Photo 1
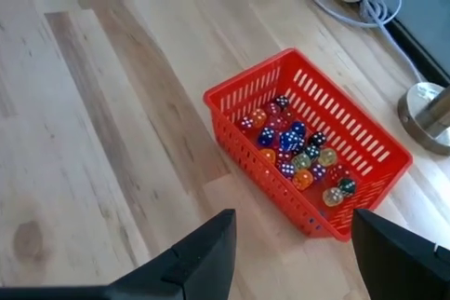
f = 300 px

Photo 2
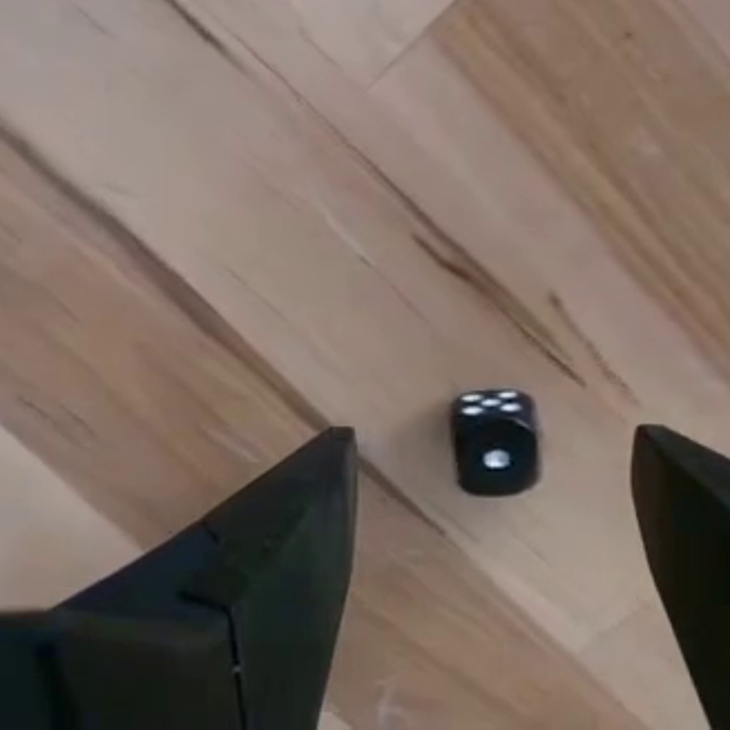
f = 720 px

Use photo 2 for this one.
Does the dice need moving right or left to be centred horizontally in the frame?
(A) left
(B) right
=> A
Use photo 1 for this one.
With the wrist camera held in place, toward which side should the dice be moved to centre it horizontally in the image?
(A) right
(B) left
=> B
